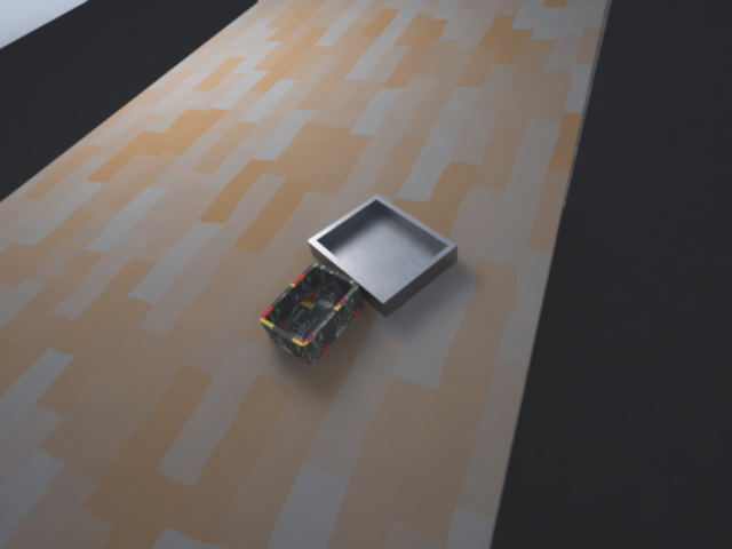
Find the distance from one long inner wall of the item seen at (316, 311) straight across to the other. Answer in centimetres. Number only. 7.1
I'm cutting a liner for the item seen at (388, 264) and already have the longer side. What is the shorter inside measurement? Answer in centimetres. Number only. 12.2
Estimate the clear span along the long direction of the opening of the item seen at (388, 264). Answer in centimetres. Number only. 15.5
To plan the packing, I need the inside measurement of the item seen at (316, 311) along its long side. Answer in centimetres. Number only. 10.4
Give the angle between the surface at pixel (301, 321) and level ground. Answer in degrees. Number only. 0
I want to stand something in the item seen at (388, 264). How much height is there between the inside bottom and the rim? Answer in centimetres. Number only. 2.4
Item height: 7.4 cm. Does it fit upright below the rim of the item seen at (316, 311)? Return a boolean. false
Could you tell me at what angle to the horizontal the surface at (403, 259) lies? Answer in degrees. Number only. 0
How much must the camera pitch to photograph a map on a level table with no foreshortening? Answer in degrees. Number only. 42
